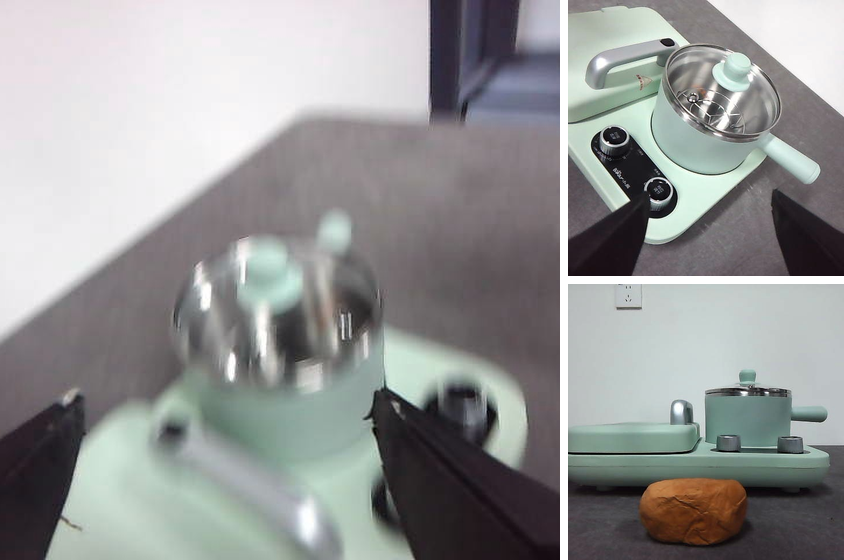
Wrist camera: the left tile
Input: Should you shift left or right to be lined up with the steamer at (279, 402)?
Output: right
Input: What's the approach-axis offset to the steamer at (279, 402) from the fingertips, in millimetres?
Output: 193 millimetres
